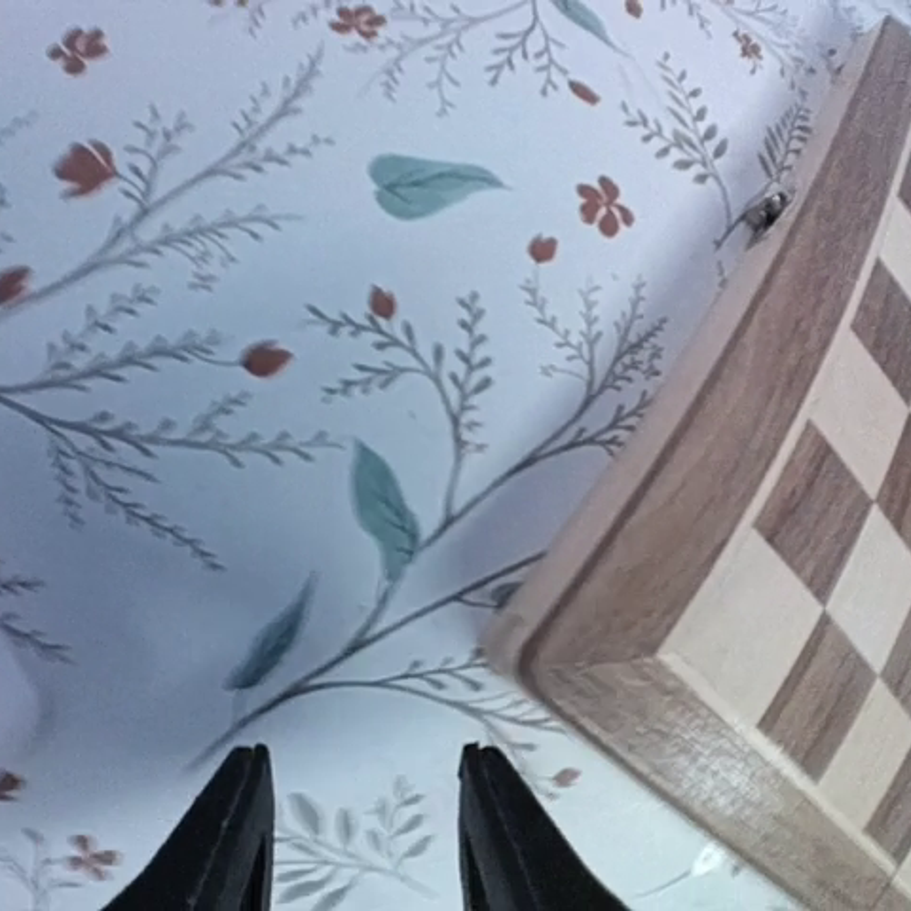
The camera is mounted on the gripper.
Input: which way to nudge the arm for the board at (746,617), left or right
Use a full sentence.
Output: To grasp the board at (746,617), the jaws have to slide right.
Input: tcp to the board at (746,617) along the approach axis, how far
Report lengths in millimeters. Use a full sentence.
Output: Only counting the approach direction, the board at (746,617) is forward of the fingertip plane by 24 mm.
